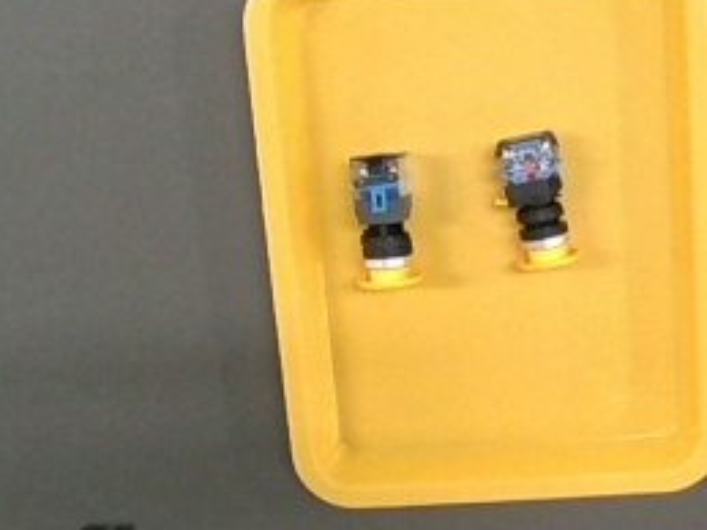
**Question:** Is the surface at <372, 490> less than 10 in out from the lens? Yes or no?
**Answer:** no

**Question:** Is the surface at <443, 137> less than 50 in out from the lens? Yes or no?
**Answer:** yes

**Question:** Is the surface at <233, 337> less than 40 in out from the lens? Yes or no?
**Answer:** yes

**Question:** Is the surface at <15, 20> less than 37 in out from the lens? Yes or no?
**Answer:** yes

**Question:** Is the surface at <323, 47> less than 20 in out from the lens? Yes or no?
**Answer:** no

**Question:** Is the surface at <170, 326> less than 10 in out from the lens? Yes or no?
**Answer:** no

